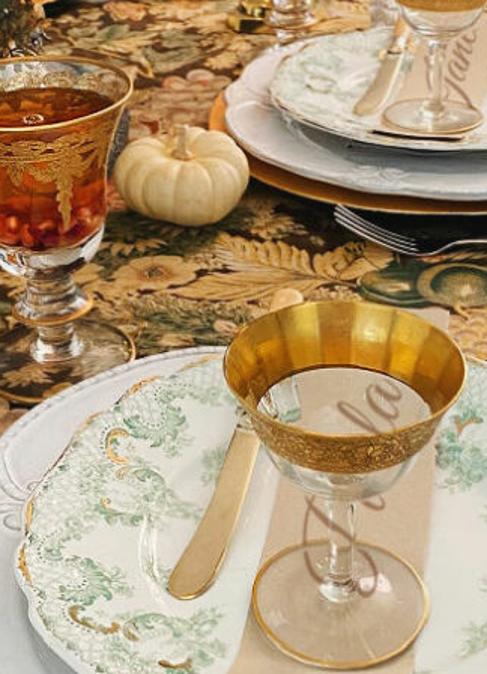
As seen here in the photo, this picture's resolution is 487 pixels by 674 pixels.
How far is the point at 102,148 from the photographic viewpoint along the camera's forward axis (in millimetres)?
741

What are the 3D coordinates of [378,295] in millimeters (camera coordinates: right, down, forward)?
(88, -27, 849)

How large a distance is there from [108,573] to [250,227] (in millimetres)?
443

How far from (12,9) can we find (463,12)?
1.08ft

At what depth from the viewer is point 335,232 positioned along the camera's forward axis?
0.94m

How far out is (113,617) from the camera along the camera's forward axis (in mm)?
527

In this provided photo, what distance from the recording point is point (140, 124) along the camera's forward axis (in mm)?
1114

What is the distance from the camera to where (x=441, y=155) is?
0.97 meters

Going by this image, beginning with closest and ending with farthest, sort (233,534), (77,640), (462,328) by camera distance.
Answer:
(77,640), (233,534), (462,328)

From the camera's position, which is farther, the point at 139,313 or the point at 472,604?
the point at 139,313

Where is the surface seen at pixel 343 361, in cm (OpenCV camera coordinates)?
(4, 1, 57)

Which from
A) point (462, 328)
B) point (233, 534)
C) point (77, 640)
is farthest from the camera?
point (462, 328)

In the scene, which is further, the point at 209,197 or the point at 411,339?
the point at 209,197

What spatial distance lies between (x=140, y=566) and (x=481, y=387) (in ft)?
0.68

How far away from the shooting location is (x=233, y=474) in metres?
0.63

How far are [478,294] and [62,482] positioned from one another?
0.36 m

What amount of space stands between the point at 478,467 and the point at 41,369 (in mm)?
296

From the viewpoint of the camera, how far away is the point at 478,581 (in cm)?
56

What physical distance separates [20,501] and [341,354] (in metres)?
0.18

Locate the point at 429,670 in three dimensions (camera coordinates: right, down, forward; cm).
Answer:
(7, 13, 51)

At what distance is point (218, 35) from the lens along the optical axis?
4.41 feet

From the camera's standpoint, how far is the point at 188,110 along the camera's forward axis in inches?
45.2
